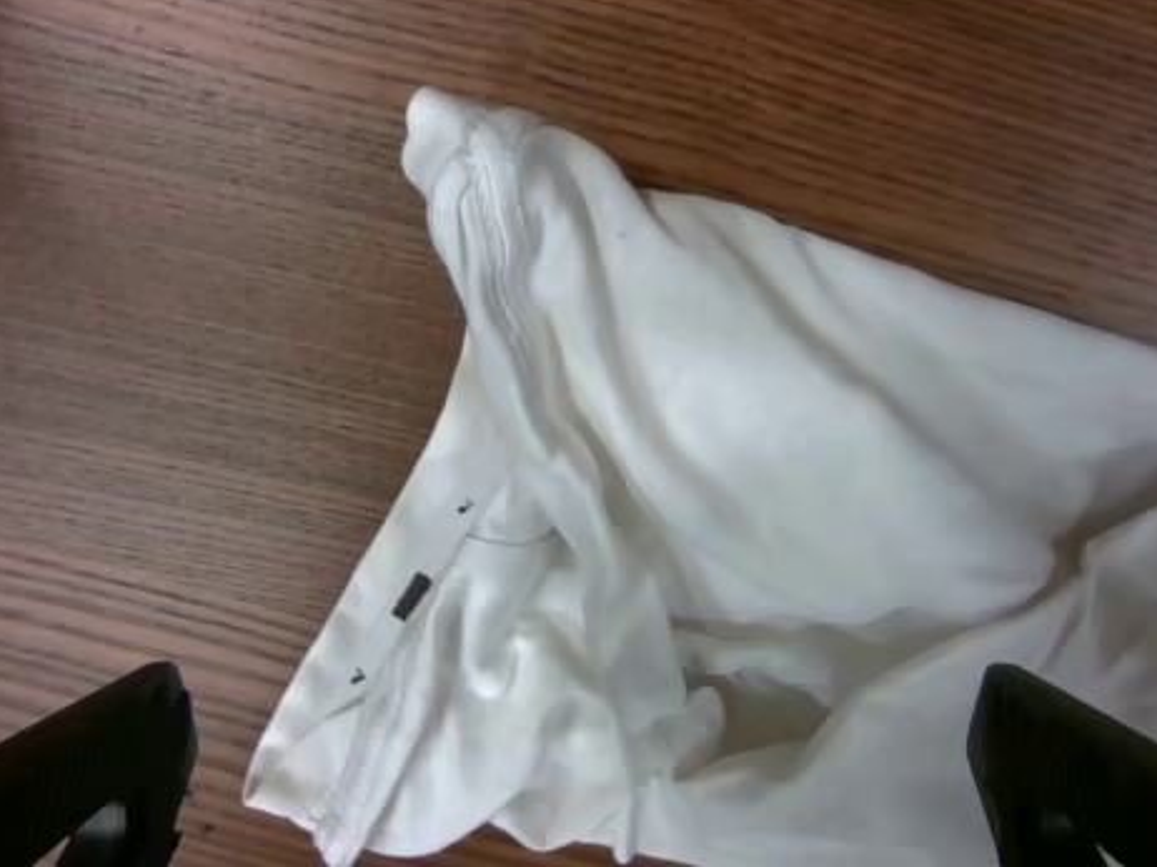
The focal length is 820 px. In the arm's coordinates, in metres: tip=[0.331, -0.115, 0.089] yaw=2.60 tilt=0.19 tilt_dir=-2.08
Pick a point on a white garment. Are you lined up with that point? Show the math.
White garment: at (805, 482)
Going straight down, the gripper lands at: (585, 482)
Offset right in the image ≈ 0.048 m
Offset up in the image ≈ -0.002 m
Image right, in the arm's axes = (cos(yaw), sin(yaw)) = (cos(2.60), sin(2.60)) = (-0.857, 0.516)
Image up, in the arm's axes = (-sin(yaw), cos(yaw)) = (-0.516, -0.857)
Move = offset right × image right + offset up × image up = 0.048 × (-0.857, 0.516) + (-0.002) × (-0.516, -0.857) = (-0.040, 0.026) m
New position = tip + move = (0.331, -0.115) + (-0.040, 0.026) = (0.291, -0.089) m
Distance to move = √((-0.040)² + 0.026²) = 0.048 m
Lined up (within 0.02 m)? 0.048 ≥ 0.02, so no
